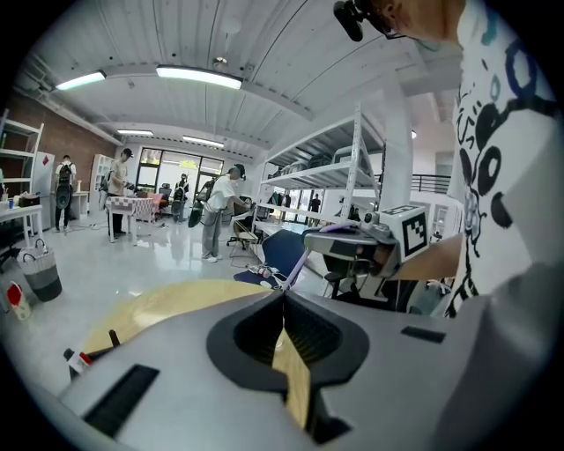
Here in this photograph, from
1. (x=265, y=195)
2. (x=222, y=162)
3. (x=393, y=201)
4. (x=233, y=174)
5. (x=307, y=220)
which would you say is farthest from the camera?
(x=307, y=220)

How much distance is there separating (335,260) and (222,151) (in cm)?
580.7

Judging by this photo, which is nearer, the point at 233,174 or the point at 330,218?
the point at 330,218

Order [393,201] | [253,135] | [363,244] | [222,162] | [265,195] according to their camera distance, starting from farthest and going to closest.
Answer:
[265,195] → [222,162] → [253,135] → [393,201] → [363,244]

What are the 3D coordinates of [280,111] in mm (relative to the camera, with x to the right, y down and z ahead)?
(-25, -2357, 2249)

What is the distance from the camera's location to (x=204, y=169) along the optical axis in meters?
4.52

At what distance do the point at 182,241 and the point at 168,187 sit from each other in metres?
3.33

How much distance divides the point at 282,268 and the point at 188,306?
0.96m

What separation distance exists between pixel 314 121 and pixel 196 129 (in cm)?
309.4

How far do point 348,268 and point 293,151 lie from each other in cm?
200.7

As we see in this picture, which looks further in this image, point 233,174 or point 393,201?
point 233,174

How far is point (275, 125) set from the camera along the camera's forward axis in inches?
111.18

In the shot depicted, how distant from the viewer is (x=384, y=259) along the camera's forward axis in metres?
0.17

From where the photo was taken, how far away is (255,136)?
3.55 metres

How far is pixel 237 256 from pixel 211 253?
0.54 m

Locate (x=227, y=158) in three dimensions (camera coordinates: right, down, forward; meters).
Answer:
(-2.147, -2.682, 4.746)

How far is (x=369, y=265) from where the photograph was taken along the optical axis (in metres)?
0.19

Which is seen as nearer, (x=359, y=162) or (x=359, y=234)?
(x=359, y=234)

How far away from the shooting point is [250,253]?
2.83 metres

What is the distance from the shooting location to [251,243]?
277.3 centimetres

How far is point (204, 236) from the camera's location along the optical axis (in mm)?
2035

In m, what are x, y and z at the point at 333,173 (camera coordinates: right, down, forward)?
(0.495, -0.503, 1.181)

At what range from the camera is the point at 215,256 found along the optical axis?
2213 millimetres
